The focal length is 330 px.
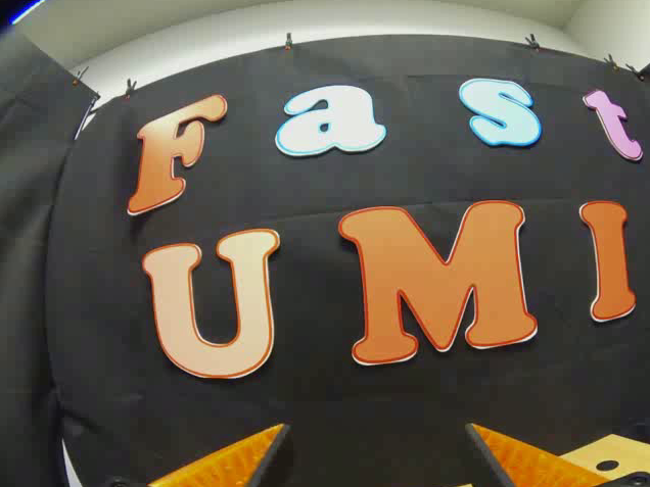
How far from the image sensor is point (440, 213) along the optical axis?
584mm

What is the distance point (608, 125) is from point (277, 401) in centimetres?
112.9

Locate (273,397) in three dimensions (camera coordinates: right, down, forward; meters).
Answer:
(-0.107, 0.324, 0.549)

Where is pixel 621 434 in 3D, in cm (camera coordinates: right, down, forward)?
(71.3, 50.8, 40.5)

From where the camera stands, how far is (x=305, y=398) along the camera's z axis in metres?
0.542

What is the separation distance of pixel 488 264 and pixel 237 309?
478mm

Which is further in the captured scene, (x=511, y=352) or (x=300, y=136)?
(x=300, y=136)

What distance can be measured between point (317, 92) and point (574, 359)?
87.4 cm

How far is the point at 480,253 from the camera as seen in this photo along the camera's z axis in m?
0.552

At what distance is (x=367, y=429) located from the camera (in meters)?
0.517

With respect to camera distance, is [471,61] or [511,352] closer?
[511,352]

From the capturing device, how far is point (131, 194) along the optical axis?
0.693 m

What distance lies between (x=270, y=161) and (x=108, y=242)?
0.447m

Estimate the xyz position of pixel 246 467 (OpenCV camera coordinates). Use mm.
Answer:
(-34, 93, 94)

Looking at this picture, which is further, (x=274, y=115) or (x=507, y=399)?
(x=274, y=115)

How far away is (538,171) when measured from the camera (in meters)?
0.584

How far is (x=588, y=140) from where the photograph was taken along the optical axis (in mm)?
588

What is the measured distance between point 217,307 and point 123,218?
0.360 metres

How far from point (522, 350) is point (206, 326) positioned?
2.042 ft

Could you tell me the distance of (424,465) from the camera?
0.488 meters

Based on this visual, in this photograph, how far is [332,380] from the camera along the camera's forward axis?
54.4cm
